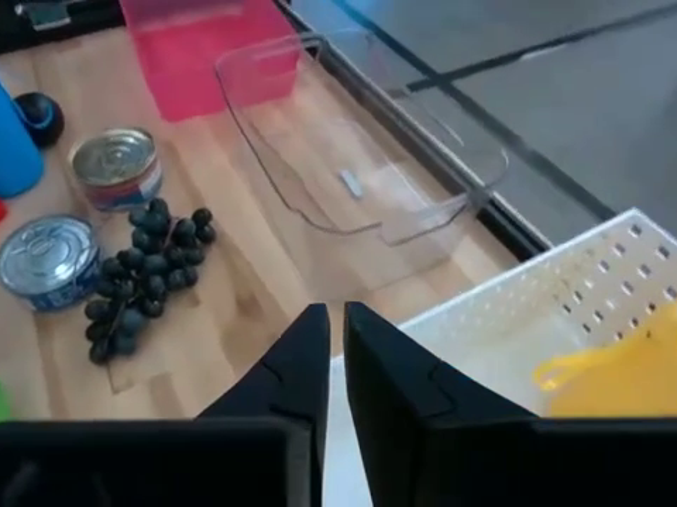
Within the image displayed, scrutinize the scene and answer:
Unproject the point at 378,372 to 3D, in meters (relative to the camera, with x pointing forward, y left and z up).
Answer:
(0.076, -0.006, -0.019)

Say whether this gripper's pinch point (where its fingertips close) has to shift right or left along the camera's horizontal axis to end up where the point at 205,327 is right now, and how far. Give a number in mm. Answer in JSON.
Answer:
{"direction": "left", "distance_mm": 111}

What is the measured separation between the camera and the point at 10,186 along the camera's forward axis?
43.3 cm

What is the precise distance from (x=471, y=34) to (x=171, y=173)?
244.7 cm

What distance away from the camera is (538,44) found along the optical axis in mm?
2449

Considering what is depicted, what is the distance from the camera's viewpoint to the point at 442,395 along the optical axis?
0.216 ft

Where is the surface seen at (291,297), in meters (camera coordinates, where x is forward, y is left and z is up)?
(0.395, 0.042, -0.038)

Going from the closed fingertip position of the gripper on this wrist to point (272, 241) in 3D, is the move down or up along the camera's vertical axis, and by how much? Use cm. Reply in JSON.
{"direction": "up", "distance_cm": 2.9}

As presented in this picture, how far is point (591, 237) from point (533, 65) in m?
2.365

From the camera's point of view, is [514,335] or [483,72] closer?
[514,335]

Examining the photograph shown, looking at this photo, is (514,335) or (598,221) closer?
(514,335)

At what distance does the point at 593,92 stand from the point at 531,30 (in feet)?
1.937

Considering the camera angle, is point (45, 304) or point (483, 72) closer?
point (45, 304)

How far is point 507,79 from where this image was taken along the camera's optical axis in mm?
2232

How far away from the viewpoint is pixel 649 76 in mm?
2299

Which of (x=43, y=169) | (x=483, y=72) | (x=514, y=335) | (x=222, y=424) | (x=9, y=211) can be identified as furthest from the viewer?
(x=483, y=72)

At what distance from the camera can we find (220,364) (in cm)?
35.3

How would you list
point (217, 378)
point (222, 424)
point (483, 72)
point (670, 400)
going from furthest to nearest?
point (483, 72) → point (217, 378) → point (670, 400) → point (222, 424)

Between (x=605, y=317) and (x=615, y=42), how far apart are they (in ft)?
8.915

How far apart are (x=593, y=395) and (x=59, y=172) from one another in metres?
0.513

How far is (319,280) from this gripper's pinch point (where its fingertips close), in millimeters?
298

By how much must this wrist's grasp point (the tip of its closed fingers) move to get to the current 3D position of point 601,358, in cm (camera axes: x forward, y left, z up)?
(15.3, -14.2, -4.0)

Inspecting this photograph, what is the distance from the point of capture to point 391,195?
18.75 inches

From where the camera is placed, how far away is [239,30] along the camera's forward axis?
66.9cm

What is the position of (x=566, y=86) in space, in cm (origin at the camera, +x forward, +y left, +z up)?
(222.0, -105.6, 78.0)

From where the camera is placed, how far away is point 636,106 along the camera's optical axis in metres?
2.148

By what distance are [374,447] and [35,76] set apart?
0.698 meters
